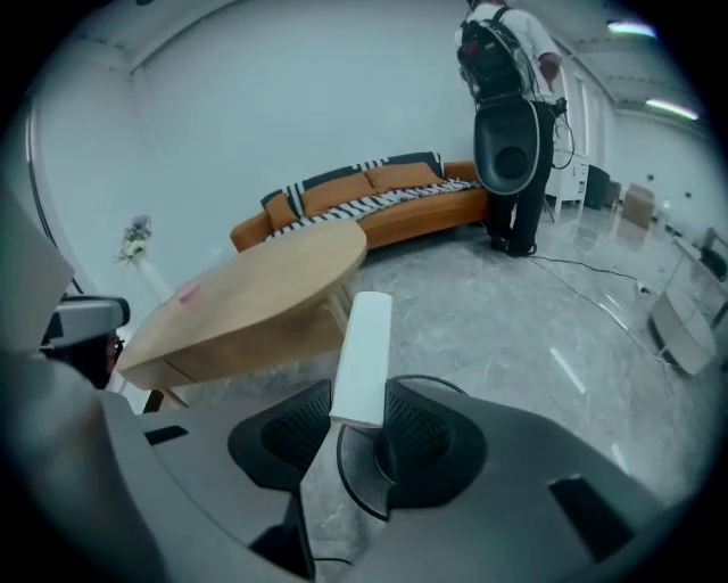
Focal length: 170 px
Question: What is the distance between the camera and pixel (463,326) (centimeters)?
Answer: 62.3

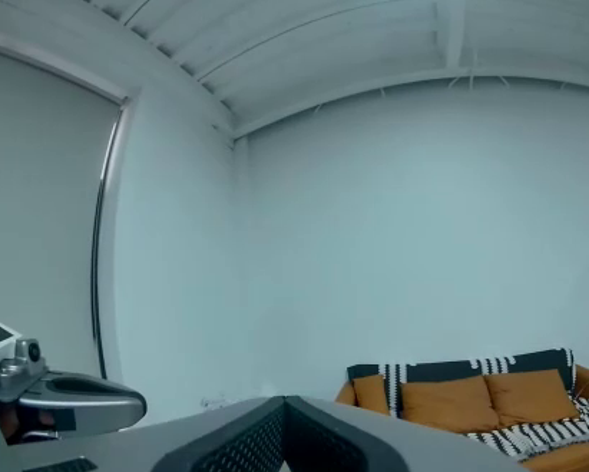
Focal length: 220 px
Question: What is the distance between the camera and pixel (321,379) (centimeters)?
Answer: 130.4

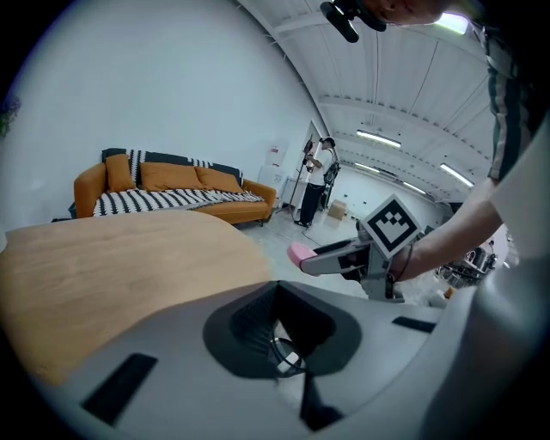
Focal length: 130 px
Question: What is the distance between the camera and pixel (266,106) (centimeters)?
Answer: 155.6

